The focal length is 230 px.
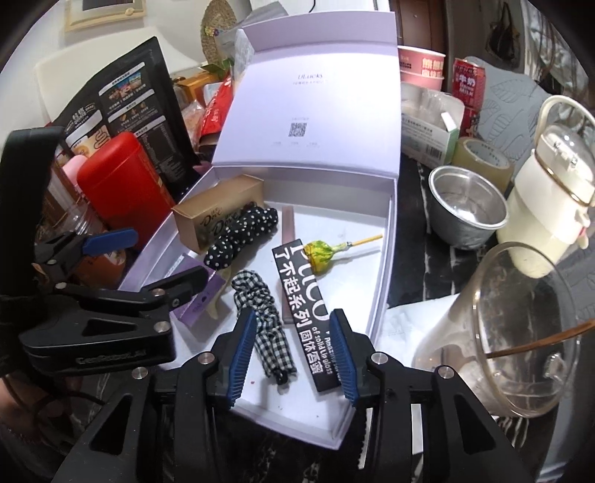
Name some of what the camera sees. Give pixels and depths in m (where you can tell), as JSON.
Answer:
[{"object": "dotted scrunchie", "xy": [242, 234], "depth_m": 0.205}, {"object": "metal bowl", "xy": [467, 204], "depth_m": 0.204}, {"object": "gold Dove box", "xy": [216, 219], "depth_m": 0.204}, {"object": "black PUCO lip-gloss box", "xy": [305, 312], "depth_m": 0.147}, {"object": "lollipop", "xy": [320, 253], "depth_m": 0.189}, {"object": "checked scrunchie", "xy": [260, 312]}]

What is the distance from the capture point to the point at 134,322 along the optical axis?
0.08 meters

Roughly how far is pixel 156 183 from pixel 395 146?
286mm

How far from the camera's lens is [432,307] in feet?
0.51

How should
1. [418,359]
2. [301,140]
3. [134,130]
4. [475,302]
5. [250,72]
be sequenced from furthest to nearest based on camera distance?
[250,72], [134,130], [301,140], [418,359], [475,302]

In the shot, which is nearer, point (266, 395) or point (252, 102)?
point (266, 395)

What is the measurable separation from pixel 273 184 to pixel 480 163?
277 millimetres

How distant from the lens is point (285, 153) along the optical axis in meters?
0.23

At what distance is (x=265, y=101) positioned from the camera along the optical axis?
9.84 inches

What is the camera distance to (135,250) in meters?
0.27

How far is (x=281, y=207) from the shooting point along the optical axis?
0.880ft

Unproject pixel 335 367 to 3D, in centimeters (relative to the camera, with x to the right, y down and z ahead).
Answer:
(2.6, 7.0, 12.6)

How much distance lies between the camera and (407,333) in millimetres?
149

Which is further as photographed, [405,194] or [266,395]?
[405,194]

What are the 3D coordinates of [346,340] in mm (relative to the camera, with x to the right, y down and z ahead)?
(23, 37, 90)

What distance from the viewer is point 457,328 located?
8.2 cm

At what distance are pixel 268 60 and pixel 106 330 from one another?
39.1cm

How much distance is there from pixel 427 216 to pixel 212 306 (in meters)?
0.24
